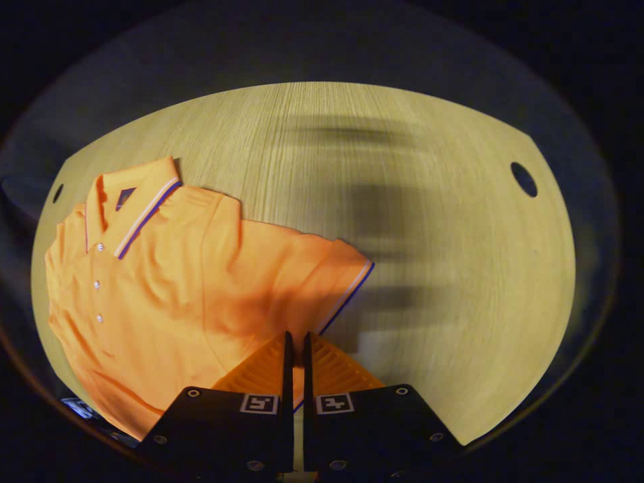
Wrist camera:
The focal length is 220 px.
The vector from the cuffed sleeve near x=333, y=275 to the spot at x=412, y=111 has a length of 22.8 cm.
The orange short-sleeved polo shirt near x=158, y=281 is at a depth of 13.7 cm.
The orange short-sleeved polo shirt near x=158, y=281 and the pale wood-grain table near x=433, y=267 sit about 22.3 cm from each other.
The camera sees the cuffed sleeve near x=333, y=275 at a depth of 13.7 cm.
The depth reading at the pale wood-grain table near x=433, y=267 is 15.1 cm.
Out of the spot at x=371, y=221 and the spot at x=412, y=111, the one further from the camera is the spot at x=412, y=111.
